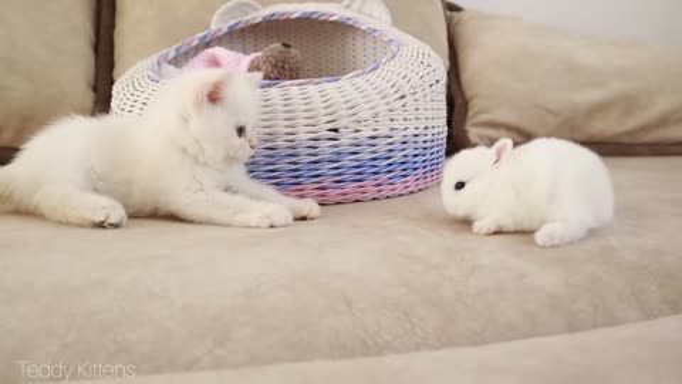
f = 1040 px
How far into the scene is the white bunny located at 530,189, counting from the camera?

~0.88 m.

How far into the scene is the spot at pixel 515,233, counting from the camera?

~0.88 m.

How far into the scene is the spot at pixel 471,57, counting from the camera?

~1.32 m.

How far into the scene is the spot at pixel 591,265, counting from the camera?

~0.81 m.

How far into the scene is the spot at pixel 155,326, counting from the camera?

~0.72 m.

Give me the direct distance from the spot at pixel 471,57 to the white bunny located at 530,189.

~0.47 m.

